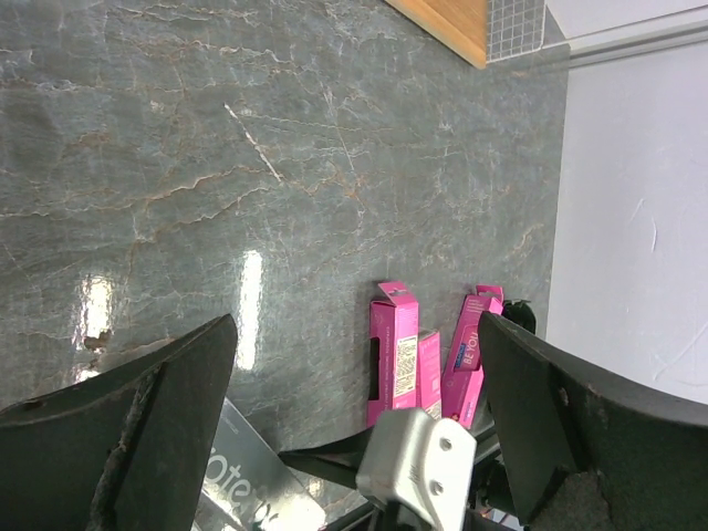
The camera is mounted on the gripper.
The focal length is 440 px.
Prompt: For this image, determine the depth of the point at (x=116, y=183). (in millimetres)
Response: around 231 mm

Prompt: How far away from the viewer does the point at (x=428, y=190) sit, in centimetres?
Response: around 47.6 cm

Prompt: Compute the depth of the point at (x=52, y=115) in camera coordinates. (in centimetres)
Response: around 20.6 cm

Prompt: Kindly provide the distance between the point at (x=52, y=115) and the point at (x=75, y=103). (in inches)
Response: around 0.5 in

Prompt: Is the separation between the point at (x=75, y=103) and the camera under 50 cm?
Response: yes

